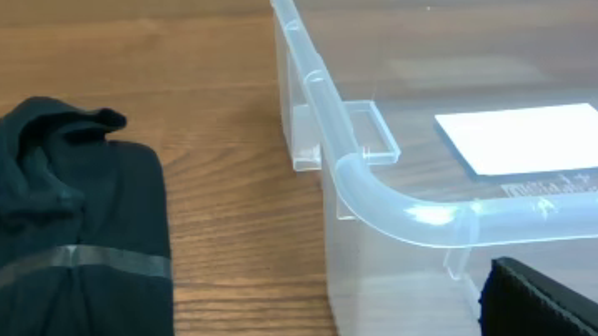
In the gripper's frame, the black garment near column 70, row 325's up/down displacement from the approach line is 13.5 cm down.
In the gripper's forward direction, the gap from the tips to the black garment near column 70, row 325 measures 10.4 cm.
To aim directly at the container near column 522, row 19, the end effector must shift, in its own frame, down.
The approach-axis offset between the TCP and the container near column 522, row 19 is 31.7 cm.
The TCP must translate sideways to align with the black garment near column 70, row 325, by 6.8 cm to the left.
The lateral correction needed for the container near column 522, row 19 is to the right.
